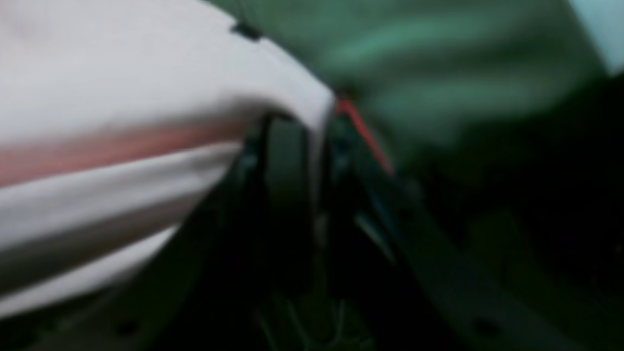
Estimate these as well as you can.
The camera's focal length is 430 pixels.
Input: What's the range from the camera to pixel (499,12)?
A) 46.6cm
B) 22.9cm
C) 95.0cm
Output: B)
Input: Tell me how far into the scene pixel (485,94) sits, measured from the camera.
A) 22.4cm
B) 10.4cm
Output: A)
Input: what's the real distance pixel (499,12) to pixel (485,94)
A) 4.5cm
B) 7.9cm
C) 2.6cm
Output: A)
